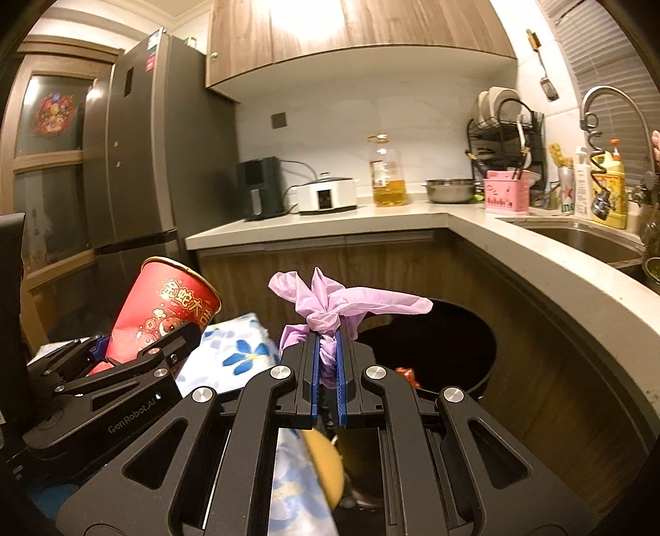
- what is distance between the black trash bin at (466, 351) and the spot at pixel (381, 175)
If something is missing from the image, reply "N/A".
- 89.2 centimetres
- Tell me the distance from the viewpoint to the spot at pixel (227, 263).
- 92.1 centimetres
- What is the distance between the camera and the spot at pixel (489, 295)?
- 48.0 centimetres
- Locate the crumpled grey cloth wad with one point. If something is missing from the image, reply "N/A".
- N/A
